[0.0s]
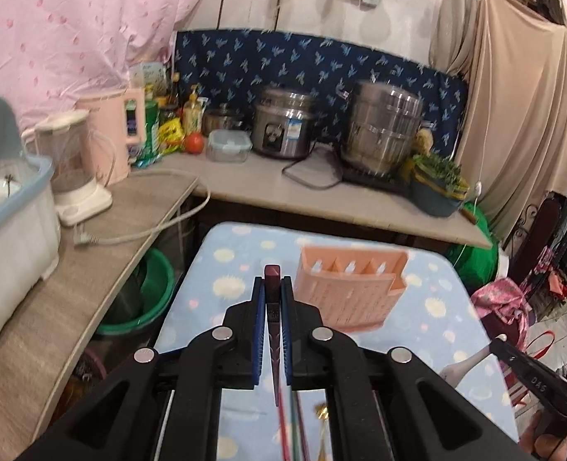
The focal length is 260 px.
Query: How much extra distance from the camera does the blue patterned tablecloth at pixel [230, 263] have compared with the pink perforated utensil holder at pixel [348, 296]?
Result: about 16.0 cm
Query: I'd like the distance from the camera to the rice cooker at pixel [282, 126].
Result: about 84.2 cm
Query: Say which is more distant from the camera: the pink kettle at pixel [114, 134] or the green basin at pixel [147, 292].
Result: the green basin
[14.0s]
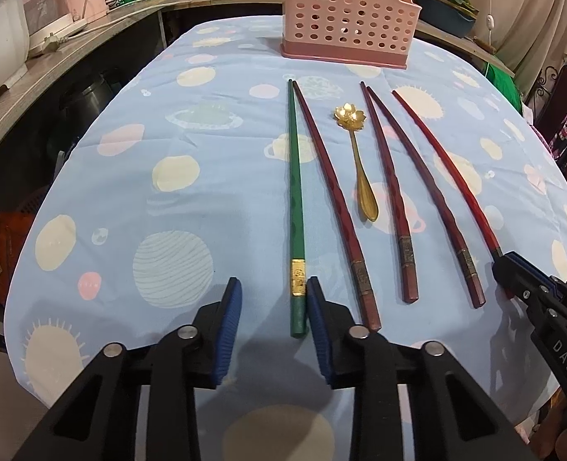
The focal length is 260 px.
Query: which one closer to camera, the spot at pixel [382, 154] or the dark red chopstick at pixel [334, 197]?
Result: the dark red chopstick at pixel [334, 197]
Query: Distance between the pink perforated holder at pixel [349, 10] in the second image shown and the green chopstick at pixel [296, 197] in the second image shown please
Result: about 26.1 cm
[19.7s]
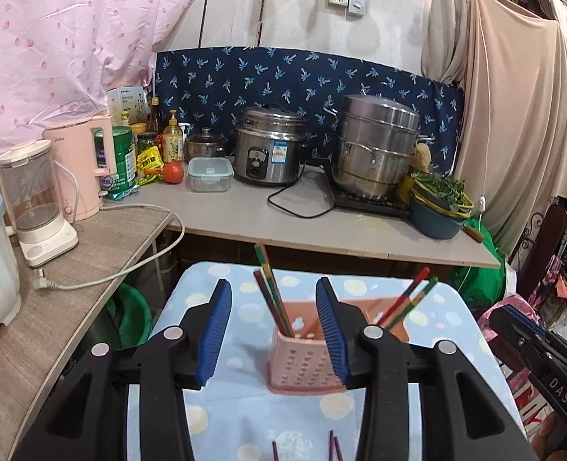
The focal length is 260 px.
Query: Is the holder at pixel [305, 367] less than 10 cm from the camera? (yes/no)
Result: no
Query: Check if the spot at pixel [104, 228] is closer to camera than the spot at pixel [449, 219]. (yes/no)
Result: yes
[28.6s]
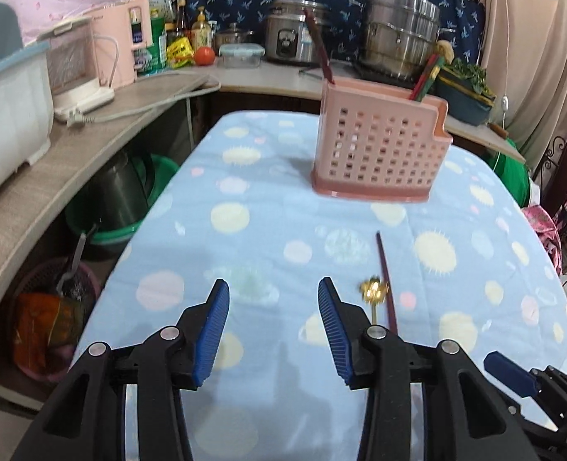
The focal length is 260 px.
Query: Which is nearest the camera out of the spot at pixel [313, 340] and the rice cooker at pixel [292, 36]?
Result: the spot at pixel [313, 340]
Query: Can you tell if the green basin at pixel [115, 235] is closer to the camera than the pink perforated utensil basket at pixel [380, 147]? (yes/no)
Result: no
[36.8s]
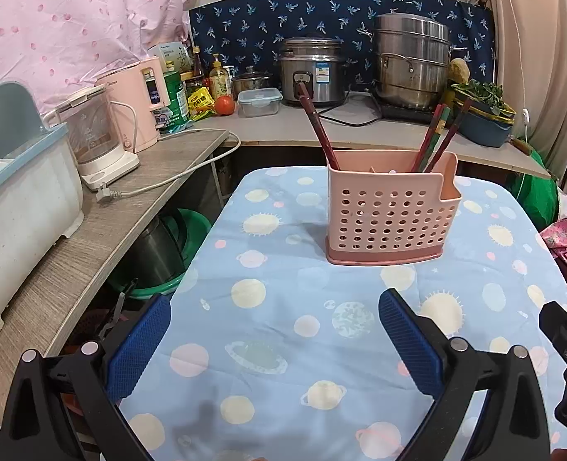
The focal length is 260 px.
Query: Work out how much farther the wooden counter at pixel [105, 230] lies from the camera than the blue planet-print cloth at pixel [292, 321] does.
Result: about 5.0 cm
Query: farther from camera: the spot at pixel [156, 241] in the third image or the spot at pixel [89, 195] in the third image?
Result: the spot at pixel [156, 241] in the third image
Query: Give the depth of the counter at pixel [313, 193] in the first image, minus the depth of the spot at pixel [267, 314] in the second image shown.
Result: 64.5 cm
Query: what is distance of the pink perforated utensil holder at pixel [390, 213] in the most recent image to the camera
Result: about 29.2 cm
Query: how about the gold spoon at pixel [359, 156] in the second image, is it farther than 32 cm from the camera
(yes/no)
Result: no
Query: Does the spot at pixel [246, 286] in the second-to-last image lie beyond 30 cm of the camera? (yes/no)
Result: no
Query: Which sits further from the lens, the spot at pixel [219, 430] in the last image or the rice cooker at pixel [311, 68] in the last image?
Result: the rice cooker at pixel [311, 68] in the last image
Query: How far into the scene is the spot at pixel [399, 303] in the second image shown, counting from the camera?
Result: about 12.5 cm
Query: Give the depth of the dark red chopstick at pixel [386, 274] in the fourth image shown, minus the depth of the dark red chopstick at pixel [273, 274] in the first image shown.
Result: 13.3 cm
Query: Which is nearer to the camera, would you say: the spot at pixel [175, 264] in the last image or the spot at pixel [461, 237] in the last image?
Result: the spot at pixel [461, 237] in the last image
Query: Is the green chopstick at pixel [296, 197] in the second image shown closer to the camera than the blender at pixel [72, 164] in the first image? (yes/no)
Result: yes
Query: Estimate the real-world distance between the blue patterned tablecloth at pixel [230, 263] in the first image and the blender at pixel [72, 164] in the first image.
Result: about 45.0 cm
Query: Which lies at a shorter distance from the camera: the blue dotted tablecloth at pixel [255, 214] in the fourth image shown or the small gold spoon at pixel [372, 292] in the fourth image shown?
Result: the small gold spoon
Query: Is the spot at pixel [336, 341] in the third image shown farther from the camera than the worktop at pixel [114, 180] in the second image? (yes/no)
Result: no
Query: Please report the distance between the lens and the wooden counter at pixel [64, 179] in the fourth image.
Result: about 21.7 cm
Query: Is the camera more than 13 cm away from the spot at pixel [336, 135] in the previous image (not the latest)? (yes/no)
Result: yes
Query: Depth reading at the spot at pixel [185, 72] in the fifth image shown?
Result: about 88.9 cm
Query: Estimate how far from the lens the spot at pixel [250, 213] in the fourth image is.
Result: about 29.9 cm
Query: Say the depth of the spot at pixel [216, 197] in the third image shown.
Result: about 75.9 cm
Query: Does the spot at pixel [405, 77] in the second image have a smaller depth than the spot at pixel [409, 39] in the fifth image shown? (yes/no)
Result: yes
